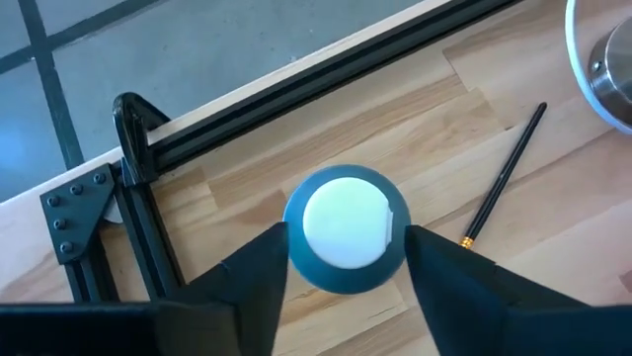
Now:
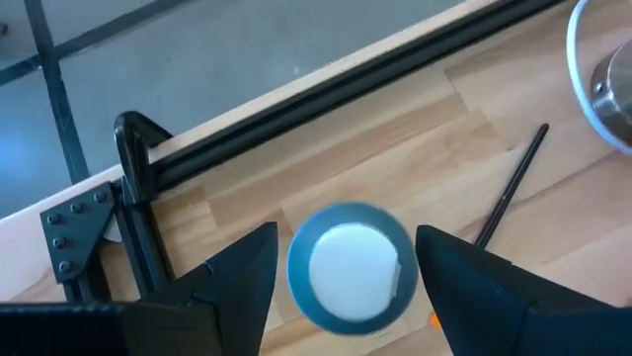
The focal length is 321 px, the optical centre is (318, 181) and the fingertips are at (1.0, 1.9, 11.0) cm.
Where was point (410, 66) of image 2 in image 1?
[409, 46]
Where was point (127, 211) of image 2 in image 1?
[127, 192]
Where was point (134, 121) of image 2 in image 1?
[132, 102]
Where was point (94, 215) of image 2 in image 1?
[94, 196]
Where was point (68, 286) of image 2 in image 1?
[70, 267]
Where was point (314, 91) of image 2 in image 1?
[312, 71]
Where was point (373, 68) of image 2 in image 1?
[372, 48]
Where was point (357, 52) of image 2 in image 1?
[356, 32]
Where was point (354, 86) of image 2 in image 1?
[352, 67]
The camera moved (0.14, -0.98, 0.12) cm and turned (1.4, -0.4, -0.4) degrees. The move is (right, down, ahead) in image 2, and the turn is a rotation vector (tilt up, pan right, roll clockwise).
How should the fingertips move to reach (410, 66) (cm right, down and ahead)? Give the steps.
Same point in image 1: (409, 46)
Lens distortion: small, but the shift is too small to rely on once the turn is undone
Depth by eye: about 27.1 cm
Right of the camera = (x - centre x) * depth / focal length = (410 - 318) * 27.1 / 321 = 7.8 cm
Down from the camera = (y - centre y) * depth / focal length = (66 - 181) * 27.1 / 321 = -9.7 cm
From the fingertips = (right, down, depth) - fingertips = (7.8, -9.7, 27.1) - (1.0, 1.9, 11.0) = (6.8, -11.6, 16.1) cm
Is that point where the fingertips would close? no
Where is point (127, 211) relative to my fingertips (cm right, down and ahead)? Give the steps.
Same point in image 1: (127, 192)
Lens distortion: small
Without the rotation = (127, 192) rotated by (-1.4, 0.4, 0.4) degrees = (130, 198)
Shift in y = 198 - 211 = -13 px
Pixels from centre = 198 - 181 = 17 px
Depth = (focal length * move down - pixels from centre * move ahead) / shift = (321 * (-0.98) - 17 * 0.12) / (-13) = (-314.58 - 2.04) / (-13) = -316.62 / (-13) = 24.4 cm
Right of the camera: about -14.7 cm
Down from the camera: about 2.3 cm
From the fingertips = (right, down, depth) - fingertips = (-14.7, 2.3, 24.4) - (1.0, 1.9, 11.0) = (-15.7, 0.4, 13.4) cm
Is that point where the fingertips would close? no
